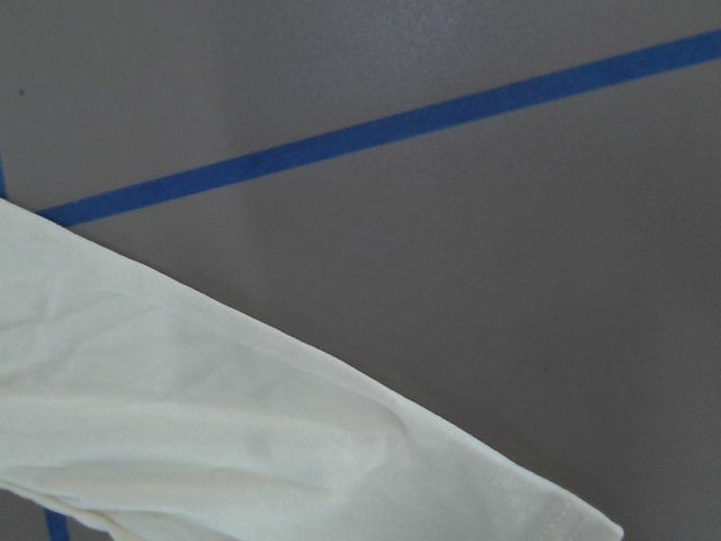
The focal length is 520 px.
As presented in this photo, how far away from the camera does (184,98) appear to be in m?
0.213

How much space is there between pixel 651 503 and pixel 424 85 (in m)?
0.173

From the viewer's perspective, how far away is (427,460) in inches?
7.62

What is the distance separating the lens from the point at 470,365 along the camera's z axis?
0.195 meters

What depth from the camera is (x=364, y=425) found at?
197 millimetres

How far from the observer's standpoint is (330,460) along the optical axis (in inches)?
7.76

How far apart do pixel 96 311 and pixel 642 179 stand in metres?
0.220

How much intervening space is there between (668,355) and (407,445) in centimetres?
9.9

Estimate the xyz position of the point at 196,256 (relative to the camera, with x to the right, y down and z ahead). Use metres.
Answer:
(-0.067, -0.005, 0.212)

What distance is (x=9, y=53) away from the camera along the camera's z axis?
0.743 feet

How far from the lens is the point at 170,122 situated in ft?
0.702

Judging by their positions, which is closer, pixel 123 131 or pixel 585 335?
pixel 585 335

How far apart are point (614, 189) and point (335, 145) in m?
0.104

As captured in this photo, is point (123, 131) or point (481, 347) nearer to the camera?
point (481, 347)

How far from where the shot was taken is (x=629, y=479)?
18.6cm

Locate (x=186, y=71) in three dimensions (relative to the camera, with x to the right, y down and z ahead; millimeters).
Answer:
(-72, -81, 213)

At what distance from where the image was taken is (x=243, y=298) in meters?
0.209

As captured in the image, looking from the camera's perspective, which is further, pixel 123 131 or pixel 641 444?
pixel 123 131

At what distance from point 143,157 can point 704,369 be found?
0.228m

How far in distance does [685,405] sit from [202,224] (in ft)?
0.632

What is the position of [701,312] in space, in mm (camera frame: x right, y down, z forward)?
(119, 15, 182)
